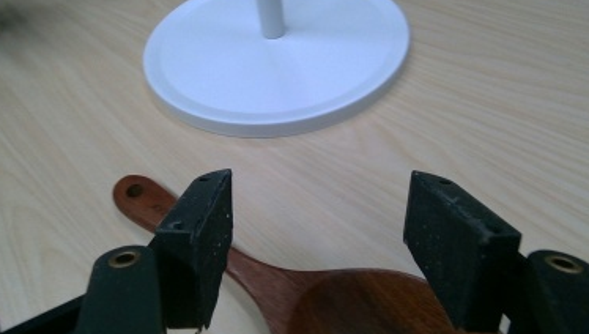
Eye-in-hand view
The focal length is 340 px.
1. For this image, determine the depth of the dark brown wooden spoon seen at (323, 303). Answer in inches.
Looks like 5.8 in.
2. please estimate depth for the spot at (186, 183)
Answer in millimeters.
Close to 205 mm.
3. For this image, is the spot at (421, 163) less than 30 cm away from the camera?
Yes
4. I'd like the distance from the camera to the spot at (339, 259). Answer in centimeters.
Its depth is about 17.1 cm.
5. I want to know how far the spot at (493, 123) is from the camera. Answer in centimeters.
It's about 21.8 cm away.
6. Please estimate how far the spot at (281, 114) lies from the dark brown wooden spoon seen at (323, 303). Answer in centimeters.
12.0 cm or so.
